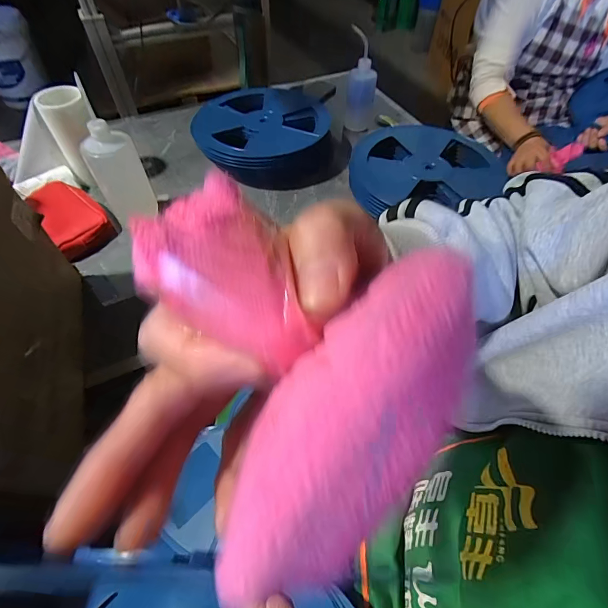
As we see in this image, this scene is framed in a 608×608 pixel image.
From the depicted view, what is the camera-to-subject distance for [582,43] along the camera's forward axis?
101.8 centimetres

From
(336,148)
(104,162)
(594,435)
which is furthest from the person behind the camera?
(336,148)

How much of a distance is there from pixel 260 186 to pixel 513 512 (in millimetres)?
765

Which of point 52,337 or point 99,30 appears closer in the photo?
point 52,337

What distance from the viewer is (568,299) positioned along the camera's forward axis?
222mm

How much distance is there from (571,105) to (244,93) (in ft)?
3.255

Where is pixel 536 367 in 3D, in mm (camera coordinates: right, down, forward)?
(167, 46, 256)

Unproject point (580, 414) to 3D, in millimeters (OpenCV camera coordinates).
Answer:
(153, 61, 196)

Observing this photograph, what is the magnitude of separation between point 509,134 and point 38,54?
2345mm

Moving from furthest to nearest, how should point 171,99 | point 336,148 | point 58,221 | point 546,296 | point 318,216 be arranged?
point 171,99 → point 336,148 → point 58,221 → point 546,296 → point 318,216

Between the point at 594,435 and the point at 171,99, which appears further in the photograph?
the point at 171,99

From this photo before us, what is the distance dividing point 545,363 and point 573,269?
0.220 feet

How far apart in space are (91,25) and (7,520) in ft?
4.401

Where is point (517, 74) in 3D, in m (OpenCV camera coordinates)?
(0.624, -0.672, 1.040)

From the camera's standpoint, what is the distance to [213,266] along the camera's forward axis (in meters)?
0.092

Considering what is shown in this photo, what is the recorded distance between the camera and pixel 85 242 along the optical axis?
695 mm

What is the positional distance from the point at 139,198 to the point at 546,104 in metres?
1.197

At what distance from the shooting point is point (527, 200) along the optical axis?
0.911 feet

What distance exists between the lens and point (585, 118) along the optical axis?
1076 millimetres

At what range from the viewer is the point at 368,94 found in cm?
95.2

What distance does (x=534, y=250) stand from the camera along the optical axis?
25.6cm

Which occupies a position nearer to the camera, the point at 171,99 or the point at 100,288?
the point at 100,288

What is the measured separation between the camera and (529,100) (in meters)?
1.076
